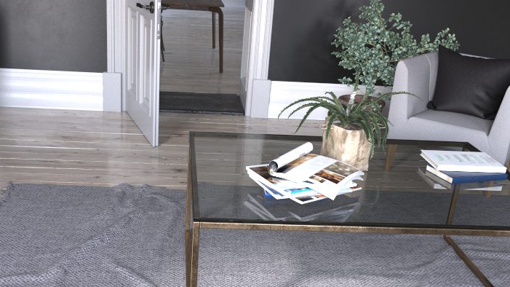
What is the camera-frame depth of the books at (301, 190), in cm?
250.6
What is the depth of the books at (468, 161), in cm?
289.2
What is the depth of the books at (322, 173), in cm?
251.1
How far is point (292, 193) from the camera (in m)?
2.506
